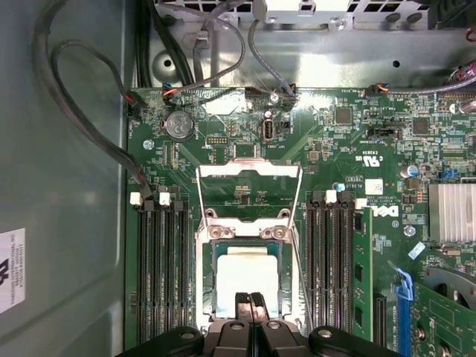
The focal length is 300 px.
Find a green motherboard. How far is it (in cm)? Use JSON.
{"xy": [370, 156], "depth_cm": 21.9}
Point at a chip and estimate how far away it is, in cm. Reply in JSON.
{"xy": [343, 113], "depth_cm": 22.0}
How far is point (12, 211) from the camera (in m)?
0.114
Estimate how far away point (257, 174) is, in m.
0.219
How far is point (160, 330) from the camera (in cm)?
21.5
